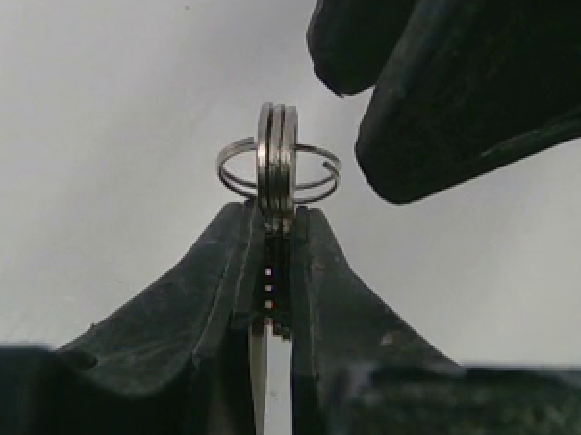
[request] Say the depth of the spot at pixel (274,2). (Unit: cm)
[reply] 30
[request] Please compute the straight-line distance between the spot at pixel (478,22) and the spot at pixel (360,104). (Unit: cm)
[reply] 21
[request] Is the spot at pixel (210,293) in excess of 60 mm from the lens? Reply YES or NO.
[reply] YES
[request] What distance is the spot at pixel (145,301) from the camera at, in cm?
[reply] 10
